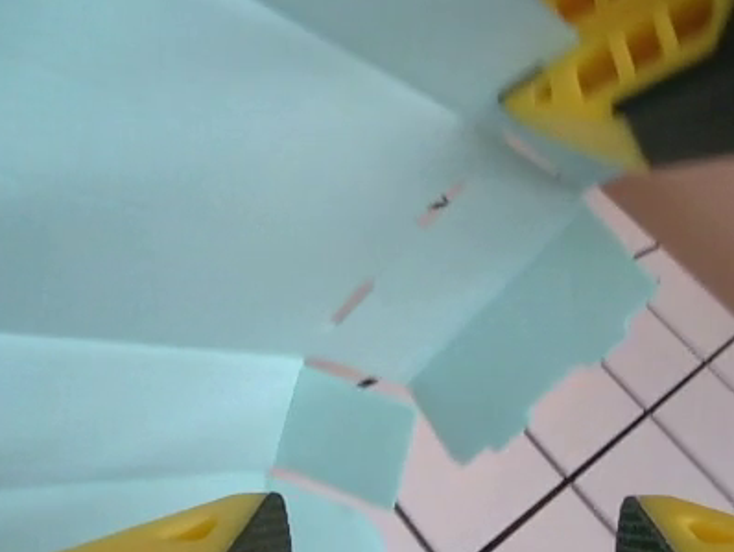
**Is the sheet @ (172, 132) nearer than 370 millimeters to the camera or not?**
Yes.

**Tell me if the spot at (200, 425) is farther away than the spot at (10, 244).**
Yes.

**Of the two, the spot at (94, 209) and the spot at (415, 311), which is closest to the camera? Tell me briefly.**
Looks like the spot at (94, 209).

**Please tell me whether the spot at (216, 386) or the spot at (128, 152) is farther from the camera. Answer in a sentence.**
The spot at (216, 386) is more distant.

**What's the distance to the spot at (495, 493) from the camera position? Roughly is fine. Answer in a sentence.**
Its depth is about 359 millimeters.

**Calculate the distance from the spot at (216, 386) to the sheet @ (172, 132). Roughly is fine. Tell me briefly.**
About 99 millimeters.

